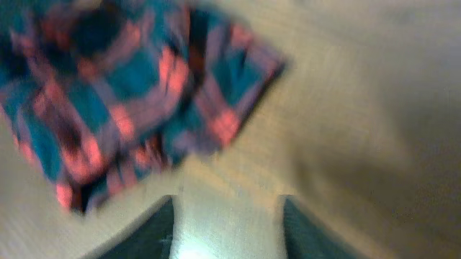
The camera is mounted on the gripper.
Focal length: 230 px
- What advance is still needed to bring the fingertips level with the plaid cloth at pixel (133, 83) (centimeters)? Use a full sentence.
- The forward distance from the fingertips along the gripper's pointing direction to the plaid cloth at pixel (133, 83) is 14.3 cm.
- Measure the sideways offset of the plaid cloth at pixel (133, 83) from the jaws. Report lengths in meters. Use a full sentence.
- I need to move sideways to line up with the plaid cloth at pixel (133, 83), and the move is 0.090 m left.
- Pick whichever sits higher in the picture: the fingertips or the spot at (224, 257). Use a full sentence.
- The fingertips are higher in the picture.
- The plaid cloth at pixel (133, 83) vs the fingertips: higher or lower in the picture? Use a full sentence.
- In the picture, the plaid cloth at pixel (133, 83) appears higher than the fingertips.
